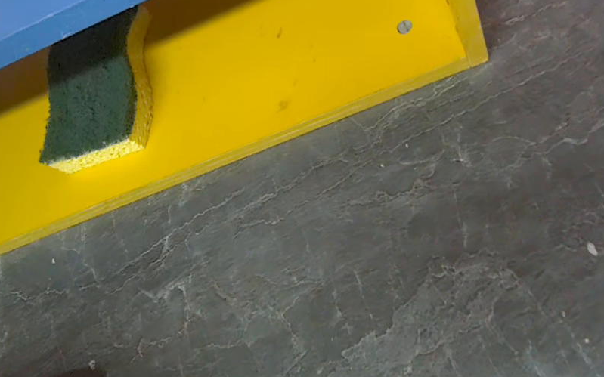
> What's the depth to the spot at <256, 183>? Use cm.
Around 33.3 centimetres.
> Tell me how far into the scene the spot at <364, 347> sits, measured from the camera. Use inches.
Approximately 10.6 inches.
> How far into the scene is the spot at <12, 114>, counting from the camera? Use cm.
Roughly 44.2 centimetres.
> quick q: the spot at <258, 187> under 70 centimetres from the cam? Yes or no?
yes
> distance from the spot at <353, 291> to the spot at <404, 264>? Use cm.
approx 3.1 centimetres
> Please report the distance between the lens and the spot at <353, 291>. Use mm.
281 millimetres.
